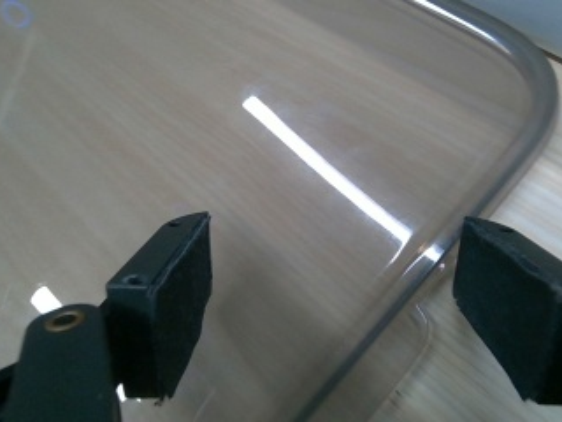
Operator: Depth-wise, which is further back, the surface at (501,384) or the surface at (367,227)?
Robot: The surface at (367,227).
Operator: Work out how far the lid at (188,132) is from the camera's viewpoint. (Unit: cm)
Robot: 14.0 centimeters.
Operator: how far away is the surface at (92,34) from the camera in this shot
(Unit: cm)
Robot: 16.8 centimeters.
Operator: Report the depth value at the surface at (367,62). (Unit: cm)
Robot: 14.1 centimeters.
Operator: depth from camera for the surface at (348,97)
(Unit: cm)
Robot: 13.6 centimeters.
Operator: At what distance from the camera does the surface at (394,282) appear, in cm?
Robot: 10.9 centimeters.
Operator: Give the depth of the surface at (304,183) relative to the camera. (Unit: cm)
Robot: 12.5 centimeters.
